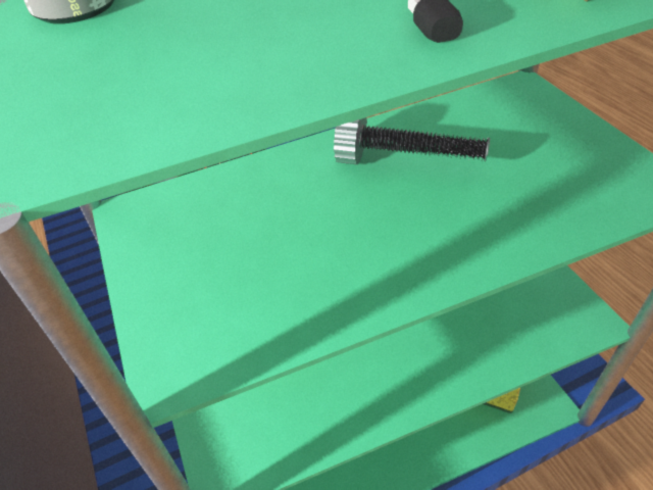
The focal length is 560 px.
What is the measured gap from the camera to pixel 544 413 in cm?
69.1

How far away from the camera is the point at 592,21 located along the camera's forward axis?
0.272 m

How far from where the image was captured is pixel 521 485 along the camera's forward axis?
4.580ft

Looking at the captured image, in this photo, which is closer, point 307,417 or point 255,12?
point 255,12

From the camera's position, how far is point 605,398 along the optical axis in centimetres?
63.4

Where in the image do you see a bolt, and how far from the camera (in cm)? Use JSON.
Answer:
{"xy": [401, 140], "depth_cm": 45.9}

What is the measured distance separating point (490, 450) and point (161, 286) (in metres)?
0.457

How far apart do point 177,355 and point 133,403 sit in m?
0.062

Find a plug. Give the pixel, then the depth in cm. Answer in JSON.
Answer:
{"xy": [437, 19], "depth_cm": 25.7}

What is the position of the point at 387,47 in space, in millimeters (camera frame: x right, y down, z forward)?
(29, -94, 268)

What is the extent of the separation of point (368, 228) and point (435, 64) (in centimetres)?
19.0

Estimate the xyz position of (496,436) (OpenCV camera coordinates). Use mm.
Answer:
(200, 226, 673)

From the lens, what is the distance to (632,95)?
98.67 inches

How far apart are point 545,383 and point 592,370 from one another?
68 millimetres

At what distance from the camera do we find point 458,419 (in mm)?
690

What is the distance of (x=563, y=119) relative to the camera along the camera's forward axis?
51.2cm

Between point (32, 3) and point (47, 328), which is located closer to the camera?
point (47, 328)

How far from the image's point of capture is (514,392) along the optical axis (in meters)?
0.674
